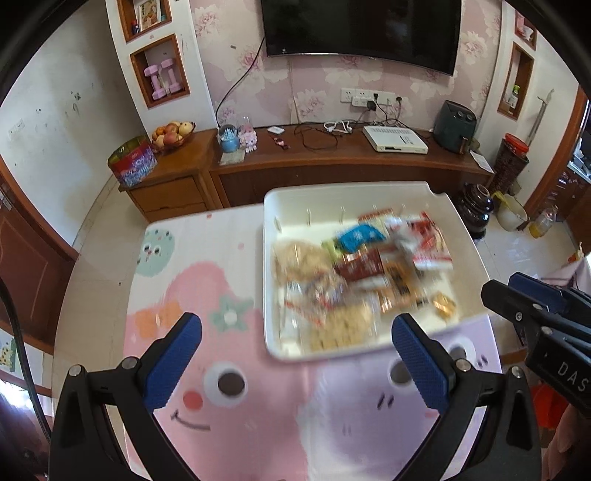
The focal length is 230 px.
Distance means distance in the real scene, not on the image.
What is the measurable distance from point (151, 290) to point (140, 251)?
11.0 centimetres

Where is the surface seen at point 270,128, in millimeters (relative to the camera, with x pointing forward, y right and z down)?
(1214, -142, -726)

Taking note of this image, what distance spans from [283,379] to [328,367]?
64 mm

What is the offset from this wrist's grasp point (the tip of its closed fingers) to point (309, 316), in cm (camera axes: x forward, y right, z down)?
(12.9, 1.8, 4.3)

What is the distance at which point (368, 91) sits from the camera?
1.03 m

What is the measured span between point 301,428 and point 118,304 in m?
1.37

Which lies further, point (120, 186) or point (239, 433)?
point (120, 186)

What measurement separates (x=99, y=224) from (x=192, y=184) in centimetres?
137.5

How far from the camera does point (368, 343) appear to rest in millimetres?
246

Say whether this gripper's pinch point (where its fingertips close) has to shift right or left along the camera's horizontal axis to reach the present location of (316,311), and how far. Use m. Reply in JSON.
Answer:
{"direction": "right", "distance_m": 0.027}

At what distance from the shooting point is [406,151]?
40.58 inches

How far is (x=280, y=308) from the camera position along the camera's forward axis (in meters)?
0.30

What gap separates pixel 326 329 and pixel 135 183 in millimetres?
1089

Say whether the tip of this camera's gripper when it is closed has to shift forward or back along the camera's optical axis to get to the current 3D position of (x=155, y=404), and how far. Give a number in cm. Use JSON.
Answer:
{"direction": "back", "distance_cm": 7.3}

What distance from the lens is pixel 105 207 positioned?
1.58 meters

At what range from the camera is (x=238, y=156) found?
1076mm

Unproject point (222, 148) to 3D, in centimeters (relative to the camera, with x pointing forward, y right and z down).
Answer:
(109.4, -38.2, -54.7)

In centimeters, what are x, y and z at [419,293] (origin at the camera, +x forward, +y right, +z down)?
(28.3, 17.7, 6.0)

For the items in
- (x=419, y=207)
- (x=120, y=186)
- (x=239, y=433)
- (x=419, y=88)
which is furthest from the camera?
(x=419, y=88)

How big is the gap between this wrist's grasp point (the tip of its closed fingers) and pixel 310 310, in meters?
0.14

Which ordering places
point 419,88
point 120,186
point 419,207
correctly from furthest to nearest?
point 419,88
point 120,186
point 419,207

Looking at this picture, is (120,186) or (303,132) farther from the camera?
(303,132)

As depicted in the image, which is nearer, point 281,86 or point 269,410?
point 269,410

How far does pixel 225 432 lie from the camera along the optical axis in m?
0.23

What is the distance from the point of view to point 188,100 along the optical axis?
93.6 cm

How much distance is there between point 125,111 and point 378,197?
9.525ft

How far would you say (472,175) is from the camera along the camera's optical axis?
3.391 feet
